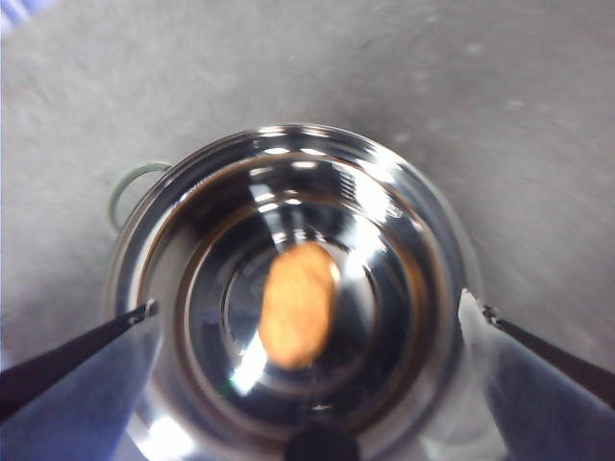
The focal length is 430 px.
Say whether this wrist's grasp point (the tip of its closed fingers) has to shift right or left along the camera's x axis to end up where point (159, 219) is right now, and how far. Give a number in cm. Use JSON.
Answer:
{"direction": "left", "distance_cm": 10.6}

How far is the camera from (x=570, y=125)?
1.456 ft

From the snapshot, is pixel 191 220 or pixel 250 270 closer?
pixel 191 220

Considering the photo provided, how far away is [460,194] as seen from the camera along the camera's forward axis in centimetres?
42.6

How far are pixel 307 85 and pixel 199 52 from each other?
136 millimetres

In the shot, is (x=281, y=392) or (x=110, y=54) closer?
(x=281, y=392)

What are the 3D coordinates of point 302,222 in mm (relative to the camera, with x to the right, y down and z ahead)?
(-11, -6, 379)

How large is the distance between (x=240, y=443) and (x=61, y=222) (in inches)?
11.94

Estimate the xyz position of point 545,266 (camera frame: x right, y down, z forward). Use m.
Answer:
(0.211, 0.034, 0.399)

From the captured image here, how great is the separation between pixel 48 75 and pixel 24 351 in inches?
12.32

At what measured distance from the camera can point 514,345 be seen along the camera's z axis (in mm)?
105

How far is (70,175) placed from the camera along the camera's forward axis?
456mm

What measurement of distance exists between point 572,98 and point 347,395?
15.02 inches

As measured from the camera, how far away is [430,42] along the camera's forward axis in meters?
0.491

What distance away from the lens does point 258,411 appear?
311 mm

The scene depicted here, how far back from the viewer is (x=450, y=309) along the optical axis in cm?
26.9

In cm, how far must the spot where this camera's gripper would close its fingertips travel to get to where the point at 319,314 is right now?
11.5

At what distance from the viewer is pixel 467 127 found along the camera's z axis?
451 millimetres

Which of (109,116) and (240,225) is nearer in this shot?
(240,225)

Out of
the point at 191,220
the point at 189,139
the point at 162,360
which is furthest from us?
the point at 189,139

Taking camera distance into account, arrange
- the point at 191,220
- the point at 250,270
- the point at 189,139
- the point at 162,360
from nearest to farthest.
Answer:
the point at 162,360 → the point at 191,220 → the point at 250,270 → the point at 189,139

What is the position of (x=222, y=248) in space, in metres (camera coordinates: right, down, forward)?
(-0.077, 0.016, 0.360)

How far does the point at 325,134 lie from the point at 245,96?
0.218m

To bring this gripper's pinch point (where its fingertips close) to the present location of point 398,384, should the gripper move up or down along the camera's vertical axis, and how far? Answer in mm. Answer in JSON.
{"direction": "down", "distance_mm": 75}

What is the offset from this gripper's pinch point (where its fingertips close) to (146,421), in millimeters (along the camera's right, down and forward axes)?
(-98, 86, 119)

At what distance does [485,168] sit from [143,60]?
0.400 meters

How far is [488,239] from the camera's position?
410mm
